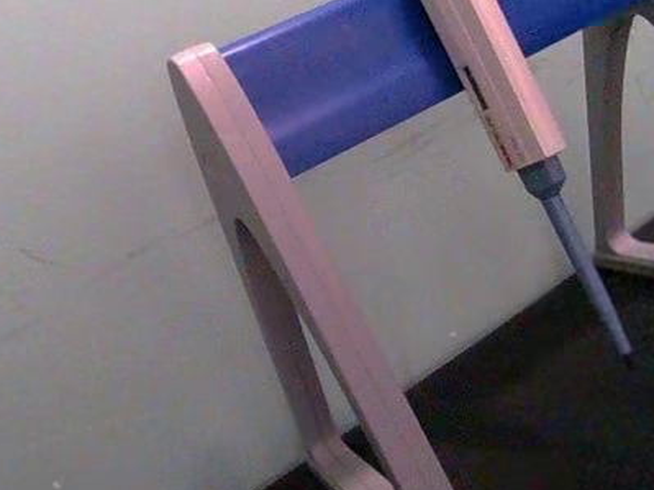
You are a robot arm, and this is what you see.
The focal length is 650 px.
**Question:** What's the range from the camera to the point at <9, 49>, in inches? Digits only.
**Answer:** 13.7

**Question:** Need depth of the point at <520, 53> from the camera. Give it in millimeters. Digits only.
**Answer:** 283

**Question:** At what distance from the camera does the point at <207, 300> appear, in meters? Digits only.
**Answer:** 0.437

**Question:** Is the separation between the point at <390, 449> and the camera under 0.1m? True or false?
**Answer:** false

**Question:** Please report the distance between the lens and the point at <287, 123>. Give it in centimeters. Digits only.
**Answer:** 28.8

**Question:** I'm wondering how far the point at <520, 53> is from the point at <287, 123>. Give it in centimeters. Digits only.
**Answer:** 10.5

